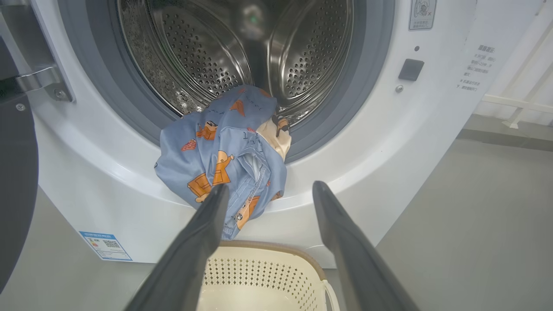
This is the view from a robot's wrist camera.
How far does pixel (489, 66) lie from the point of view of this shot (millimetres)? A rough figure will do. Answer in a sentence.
From the viewpoint of this photo, pixel (489, 66) is 214 mm away.
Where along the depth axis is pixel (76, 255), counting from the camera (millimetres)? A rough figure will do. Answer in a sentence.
Pixel (76, 255) is at a depth of 440 mm.
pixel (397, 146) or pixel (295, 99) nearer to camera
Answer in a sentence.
Weighing pixel (397, 146) against pixel (295, 99) for camera distance, the nearer is pixel (397, 146).
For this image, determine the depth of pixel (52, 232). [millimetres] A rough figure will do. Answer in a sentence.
The range from the camera to pixel (52, 232) is 468 mm.
